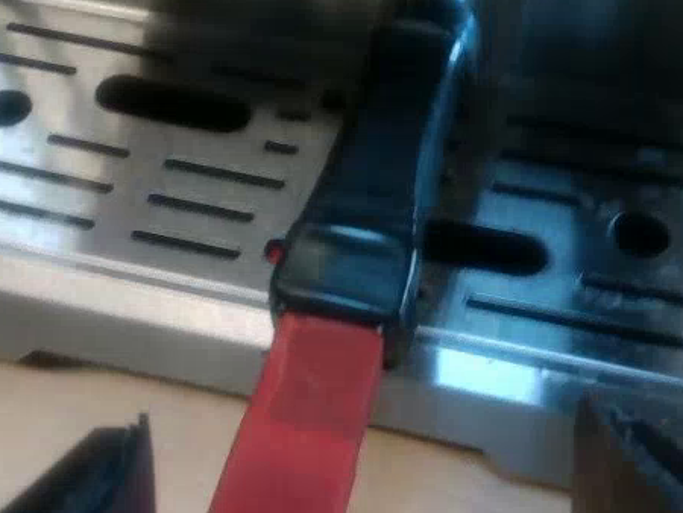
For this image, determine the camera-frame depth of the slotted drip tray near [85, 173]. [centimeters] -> about 31.6cm
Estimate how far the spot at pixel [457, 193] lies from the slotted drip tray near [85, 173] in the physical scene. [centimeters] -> about 12.5cm
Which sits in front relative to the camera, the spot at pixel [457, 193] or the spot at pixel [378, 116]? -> the spot at pixel [378, 116]
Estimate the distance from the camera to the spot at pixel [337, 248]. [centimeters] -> about 17.4cm
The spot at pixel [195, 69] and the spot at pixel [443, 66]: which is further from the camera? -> the spot at pixel [195, 69]
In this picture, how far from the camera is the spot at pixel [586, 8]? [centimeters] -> about 31.0cm
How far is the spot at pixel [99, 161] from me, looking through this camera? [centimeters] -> about 31.9cm
